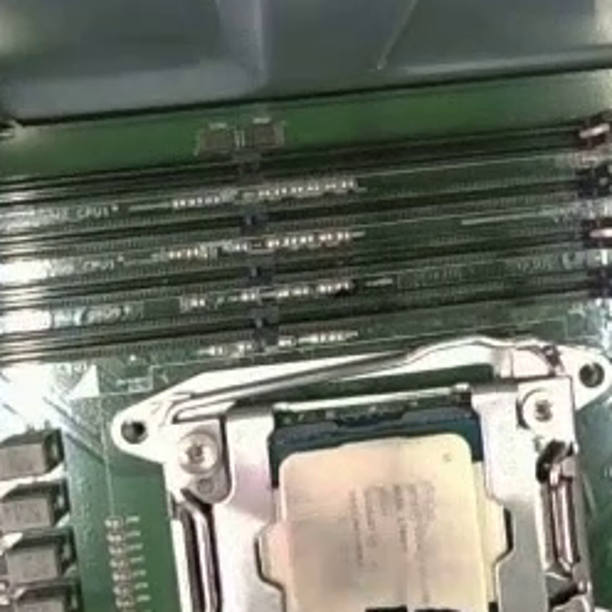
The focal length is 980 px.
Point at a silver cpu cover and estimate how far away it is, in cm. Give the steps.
Position in the image: (339, 487)
Edges: (177, 561), (580, 507)
Size in the image = sqrt((580 - 177)^2 + (561 - 507)^2) = 407 px
Actual size: about 8.2 cm
Depth = focal length * actual size / size in the image = 980 * 8.2 / 407 = 19.7 cm
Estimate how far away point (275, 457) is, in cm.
19.3
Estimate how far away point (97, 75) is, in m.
0.18
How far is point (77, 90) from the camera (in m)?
0.19
